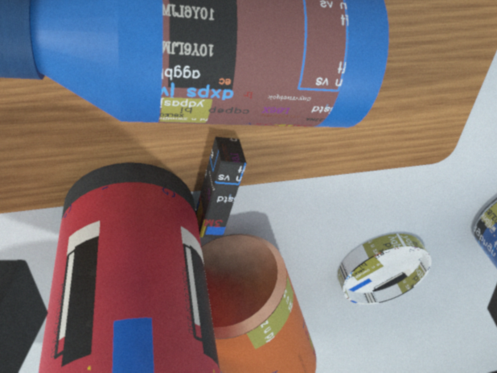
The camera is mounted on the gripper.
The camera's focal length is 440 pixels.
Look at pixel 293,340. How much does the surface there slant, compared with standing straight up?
44°
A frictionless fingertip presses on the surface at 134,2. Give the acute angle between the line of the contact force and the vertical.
43°
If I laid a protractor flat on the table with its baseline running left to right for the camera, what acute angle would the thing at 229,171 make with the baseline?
75°
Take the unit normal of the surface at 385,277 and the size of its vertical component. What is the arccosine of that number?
0°
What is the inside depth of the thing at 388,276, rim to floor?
9 mm
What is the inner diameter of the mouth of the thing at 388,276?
64 mm
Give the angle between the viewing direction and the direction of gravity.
44°
